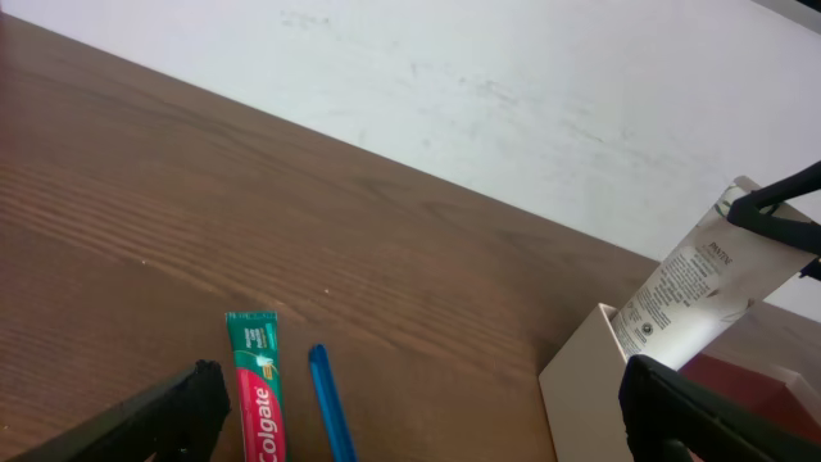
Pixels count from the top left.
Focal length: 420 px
To be level with the green packet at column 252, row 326, the gripper must still advance 15.5 cm.
The Euclidean distance from the gripper fingertips to the white Pantene tube is 23.7 cm.
To center on the green packet, the arm must translate left.
